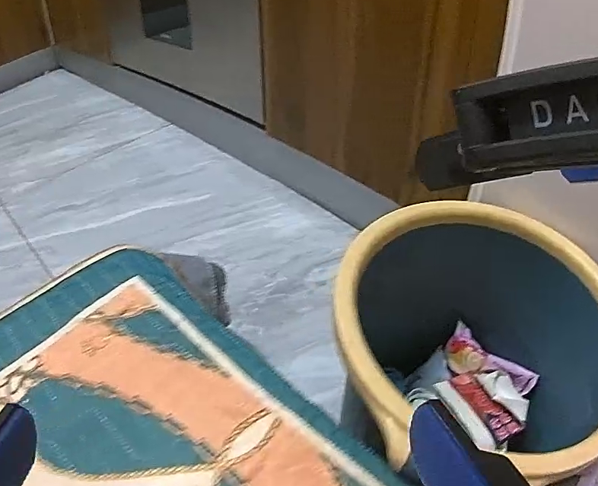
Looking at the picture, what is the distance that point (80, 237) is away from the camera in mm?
771

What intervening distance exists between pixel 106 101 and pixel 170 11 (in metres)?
0.467

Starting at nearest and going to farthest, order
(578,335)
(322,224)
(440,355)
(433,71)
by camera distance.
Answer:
(578,335)
(440,355)
(433,71)
(322,224)

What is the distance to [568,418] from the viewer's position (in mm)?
358

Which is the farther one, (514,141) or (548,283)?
(548,283)

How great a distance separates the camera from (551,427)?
384 mm

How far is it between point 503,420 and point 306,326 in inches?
12.67

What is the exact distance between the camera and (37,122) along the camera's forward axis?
1.137 m

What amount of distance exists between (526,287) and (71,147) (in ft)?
3.304

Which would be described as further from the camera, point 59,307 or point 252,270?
point 252,270

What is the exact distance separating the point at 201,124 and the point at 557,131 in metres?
0.974

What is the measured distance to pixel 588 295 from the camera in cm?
36.7

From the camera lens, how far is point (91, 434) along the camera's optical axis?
269 mm

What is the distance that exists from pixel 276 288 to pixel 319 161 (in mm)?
230

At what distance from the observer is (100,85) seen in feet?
4.221

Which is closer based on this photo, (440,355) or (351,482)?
(351,482)

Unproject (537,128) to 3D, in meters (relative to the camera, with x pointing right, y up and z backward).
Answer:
(0.053, 0.025, -0.091)

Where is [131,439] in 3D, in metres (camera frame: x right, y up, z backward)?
(-0.106, -0.127, -0.269)

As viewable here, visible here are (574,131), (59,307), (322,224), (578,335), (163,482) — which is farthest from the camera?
(322,224)

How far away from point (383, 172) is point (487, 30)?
0.279 m

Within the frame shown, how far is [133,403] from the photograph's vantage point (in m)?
0.289

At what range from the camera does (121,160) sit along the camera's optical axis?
0.971m

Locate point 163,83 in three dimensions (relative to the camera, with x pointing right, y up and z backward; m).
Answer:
(-0.307, 0.382, -1.029)
